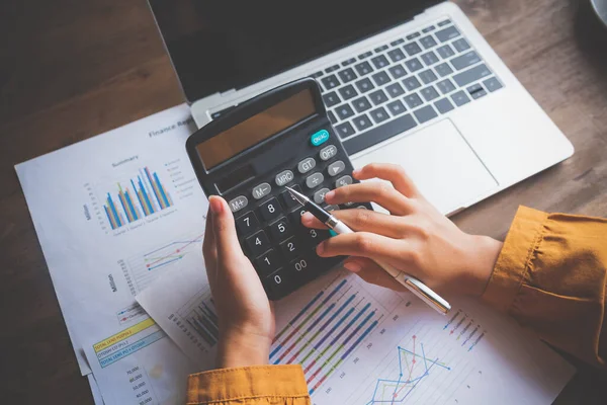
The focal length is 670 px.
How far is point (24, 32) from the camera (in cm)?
71.0
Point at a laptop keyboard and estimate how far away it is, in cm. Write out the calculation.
Location: (402, 84)
Edges: (213, 118), (481, 58)
Span in pixels = sqrt((481 - 213)**2 + (118 - 58)**2) = 275 px
Physical span ~ 26.7 cm
Distance from the camera = focal length * physical span / span in pixels = 670 * 26.7 / 275 = 65.1 cm
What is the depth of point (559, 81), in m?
0.675
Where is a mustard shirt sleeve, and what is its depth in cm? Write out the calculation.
Location: (554, 279)
Edges: (528, 209), (589, 362)
Span in pixels = sqrt((589 - 528)**2 + (362 - 209)**2) = 165 px
Physical span ~ 13.6 cm
Distance from the camera = focal length * physical span / span in pixels = 670 * 13.6 / 165 = 55.2 cm
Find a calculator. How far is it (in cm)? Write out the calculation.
Location: (265, 173)
Edges: (265, 94), (289, 293)
Span in pixels = sqrt((289 - 265)**2 + (293 - 94)**2) = 200 px
Physical span ~ 17.0 cm
Distance from the camera = focal length * physical span / span in pixels = 670 * 17.0 / 200 = 57.0 cm
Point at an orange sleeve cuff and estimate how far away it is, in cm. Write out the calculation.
Location: (515, 257)
Edges: (495, 307), (535, 210)
Span in pixels = sqrt((535 - 495)**2 + (307 - 210)**2) = 105 px
Physical span ~ 8.8 cm
Distance from the camera = focal length * physical span / span in pixels = 670 * 8.8 / 105 = 56.2 cm
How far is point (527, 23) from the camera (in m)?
0.707
